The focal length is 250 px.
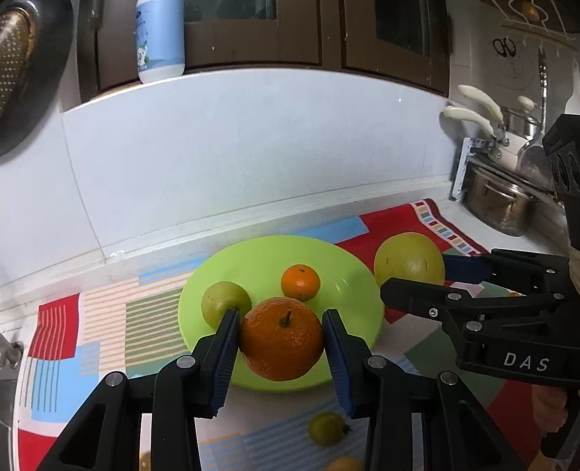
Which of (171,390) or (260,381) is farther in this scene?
(260,381)

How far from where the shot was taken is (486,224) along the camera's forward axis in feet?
1.43

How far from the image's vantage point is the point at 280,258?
318mm

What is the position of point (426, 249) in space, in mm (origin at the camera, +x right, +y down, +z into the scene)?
(82, 7, 133)

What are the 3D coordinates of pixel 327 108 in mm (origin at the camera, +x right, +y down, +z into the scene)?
(53, -177, 314)

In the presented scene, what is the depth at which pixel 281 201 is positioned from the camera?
356mm

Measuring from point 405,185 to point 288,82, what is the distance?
1.011ft

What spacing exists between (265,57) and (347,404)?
15.69 inches

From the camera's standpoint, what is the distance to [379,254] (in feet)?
0.48

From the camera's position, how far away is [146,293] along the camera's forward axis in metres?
0.27

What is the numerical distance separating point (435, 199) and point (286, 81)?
0.42m

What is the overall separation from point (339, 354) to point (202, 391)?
0.05m

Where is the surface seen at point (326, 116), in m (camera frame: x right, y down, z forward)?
(0.052, -0.168, 0.319)

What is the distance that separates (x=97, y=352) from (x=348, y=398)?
0.909 ft

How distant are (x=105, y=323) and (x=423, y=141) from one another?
607 mm

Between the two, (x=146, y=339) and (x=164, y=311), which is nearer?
(x=146, y=339)

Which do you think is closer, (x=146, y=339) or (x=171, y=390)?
(x=171, y=390)

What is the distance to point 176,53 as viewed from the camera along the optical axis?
0.685ft

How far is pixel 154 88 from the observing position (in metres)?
0.21

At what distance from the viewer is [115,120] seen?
8.05 inches

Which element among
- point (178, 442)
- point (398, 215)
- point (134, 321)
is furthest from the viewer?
point (398, 215)

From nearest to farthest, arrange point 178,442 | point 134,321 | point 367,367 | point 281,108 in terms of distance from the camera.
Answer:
1. point 178,442
2. point 367,367
3. point 134,321
4. point 281,108

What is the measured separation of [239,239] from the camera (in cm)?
33.8
